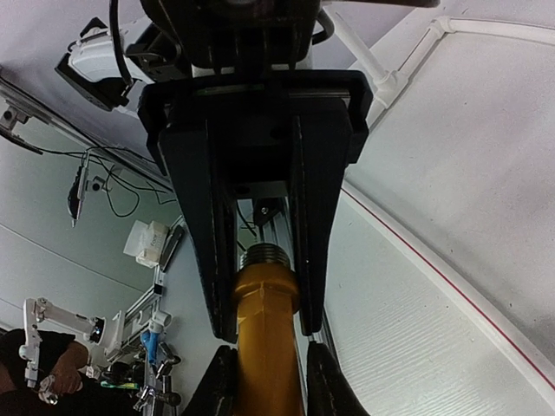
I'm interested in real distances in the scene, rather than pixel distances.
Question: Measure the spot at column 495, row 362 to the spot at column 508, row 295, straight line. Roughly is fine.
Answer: 7 centimeters.

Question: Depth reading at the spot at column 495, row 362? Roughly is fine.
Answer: 20 centimeters.

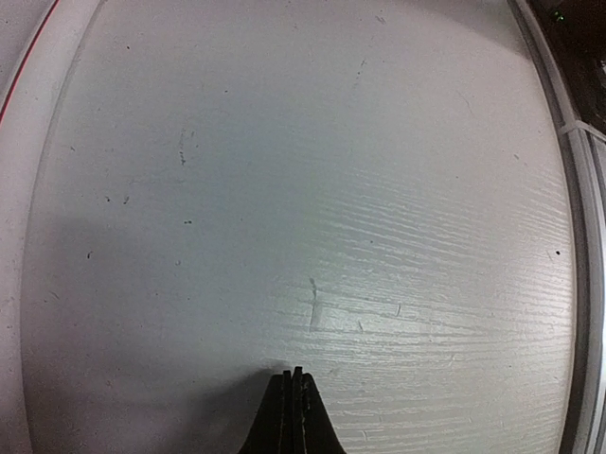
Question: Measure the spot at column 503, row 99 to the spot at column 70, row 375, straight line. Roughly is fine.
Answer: 25 centimeters.

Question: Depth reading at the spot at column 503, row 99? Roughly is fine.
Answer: 16 centimeters.

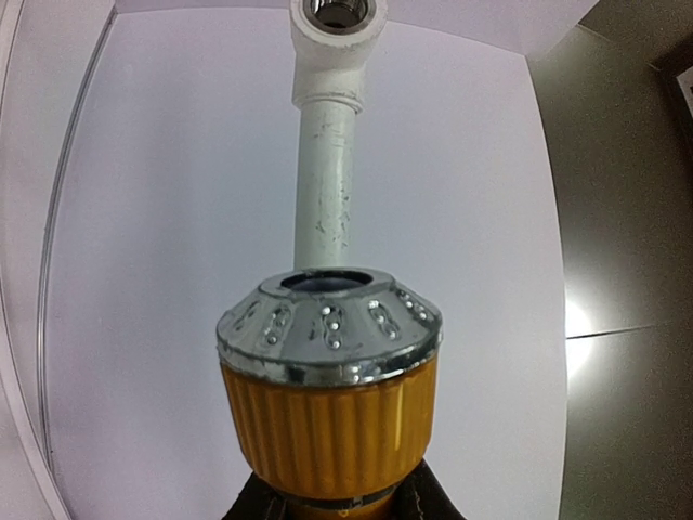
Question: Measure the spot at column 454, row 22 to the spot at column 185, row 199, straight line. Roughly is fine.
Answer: 65 centimeters.

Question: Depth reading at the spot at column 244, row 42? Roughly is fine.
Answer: 61 centimeters.

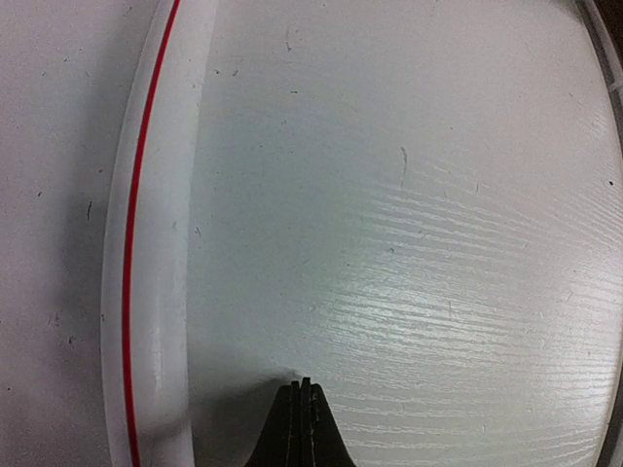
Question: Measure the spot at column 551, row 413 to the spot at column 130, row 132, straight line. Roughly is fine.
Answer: 21 centimeters.

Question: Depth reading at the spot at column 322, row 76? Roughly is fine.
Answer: 12 centimeters.

